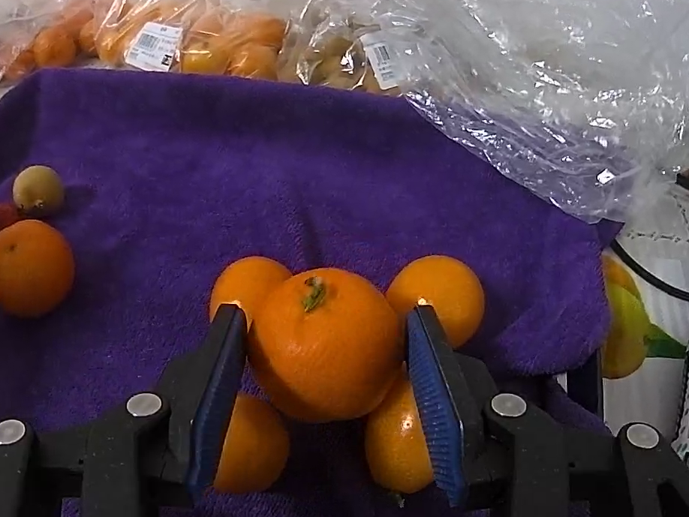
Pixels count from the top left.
Keeping the purple towel seen at column 185, row 174 where it is, which way must the orange seen at column 326, row 350 be moved to reach it, right or left?
Left.

To place the purple towel seen at column 185, row 174 at the orange seen at column 326, row 350, would a person move it down or up in the picture?
Down.

Considering only width, is the orange seen at column 326, row 350 too wide to pass between fingers opened to 3 inches?
No.

So to get the orange seen at column 326, row 350 to the purple towel seen at column 185, row 174, are we moving it closer to the camera or farther from the camera?
Farther.

